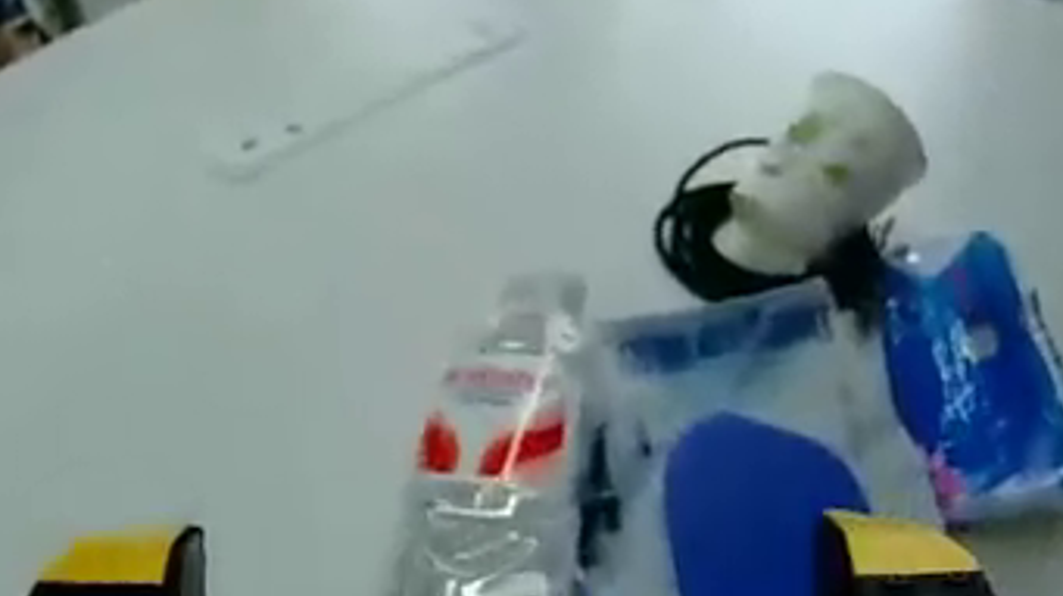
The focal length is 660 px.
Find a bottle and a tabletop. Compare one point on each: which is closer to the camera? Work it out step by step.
Bottle: at (487, 497), depth: about 17.4 cm
Tabletop: at (144, 263), depth: about 35.3 cm
Depths: 17.4 < 35.3
Answer: bottle
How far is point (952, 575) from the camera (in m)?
0.079
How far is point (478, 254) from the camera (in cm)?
33.3
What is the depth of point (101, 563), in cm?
8.2
